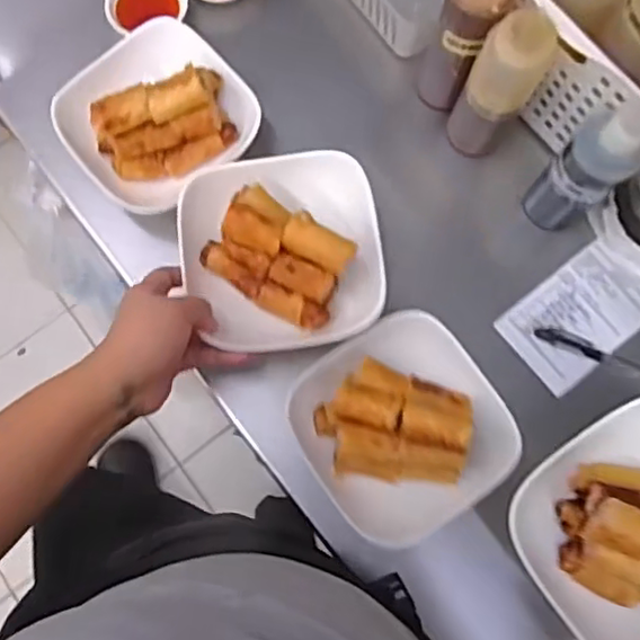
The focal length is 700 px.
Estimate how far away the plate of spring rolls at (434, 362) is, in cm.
53.6
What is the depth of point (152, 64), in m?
0.56
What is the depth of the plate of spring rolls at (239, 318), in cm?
52.7
